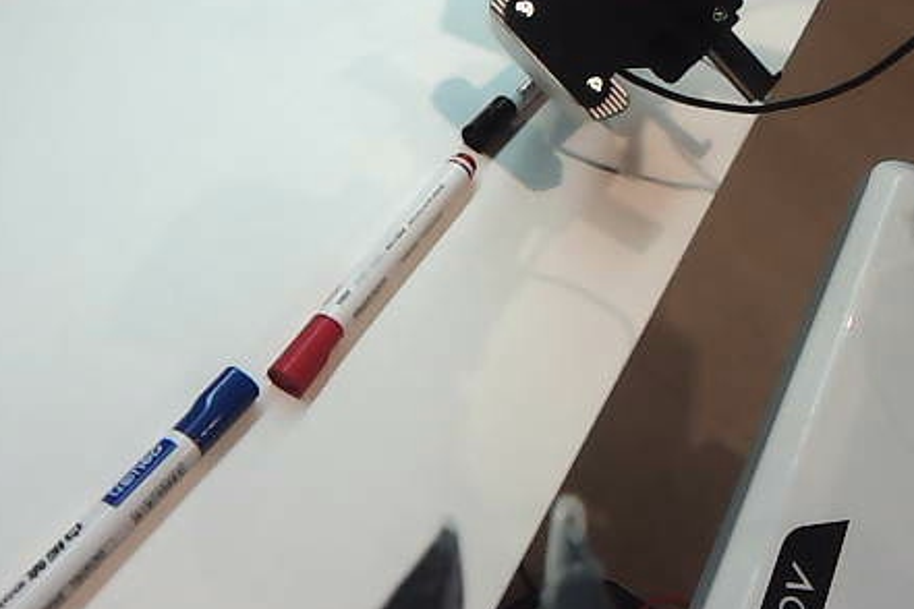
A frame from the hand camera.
lateral correction for the blue cap at 235,390 (centimetres):
13.3 to the left
the blue-capped marker at 65,566 horizontal offset from tool tip (centimetres):
16.8 to the left
tool tip to the red marker at 355,297 (centimetres):
32.4
tool tip to the blue cap at 235,390 along axis (centimetres):
21.4
TCP approach offset of the blue-capped marker at 65,566 (centimetres):
14.5
